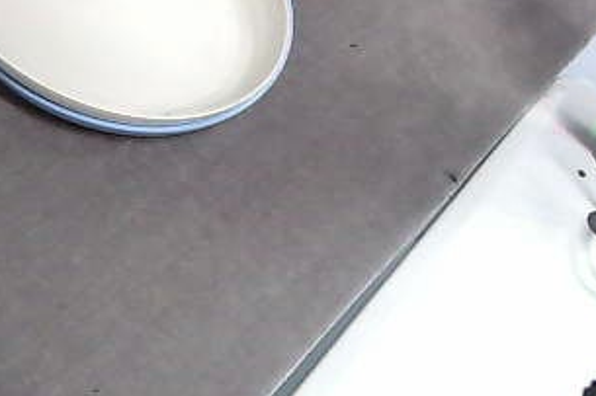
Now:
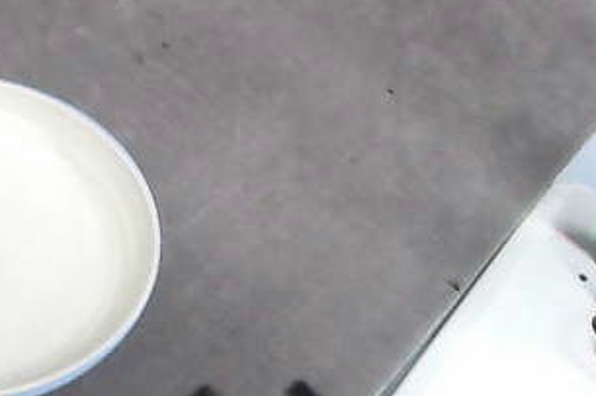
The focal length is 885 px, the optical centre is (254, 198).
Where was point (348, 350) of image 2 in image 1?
[342, 237]
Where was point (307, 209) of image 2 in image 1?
[305, 94]
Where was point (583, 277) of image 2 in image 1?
[582, 173]
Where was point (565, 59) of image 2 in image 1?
out of view
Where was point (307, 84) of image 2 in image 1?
out of view
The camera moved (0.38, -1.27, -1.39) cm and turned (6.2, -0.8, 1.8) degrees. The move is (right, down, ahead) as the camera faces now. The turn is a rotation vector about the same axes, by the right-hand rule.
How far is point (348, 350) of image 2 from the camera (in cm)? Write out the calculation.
Same point in image 1: (342, 237)
Lens distortion: small
Without the rotation = (342, 237) rotated by (-6.2, 0.8, -1.8) degrees = (358, 331)
Parallax in y = 331 − 350 = -19 px
Pixels from centre = 331 − 198 = 133 px
Depth = (focal length × move down − pixels from centre × move ahead) ÷ parallax = (885 × (-1.27) − 133 × (-1.39)) ÷ (-19) = (-1123.95 − (-184.87)) ÷ (-19) = -939.08 ÷ (-19) = 49.4 cm
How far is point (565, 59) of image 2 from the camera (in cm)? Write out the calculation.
Same point in image 1: out of view, so can't triangulate
Depth by eye ≈ 73.3 cm
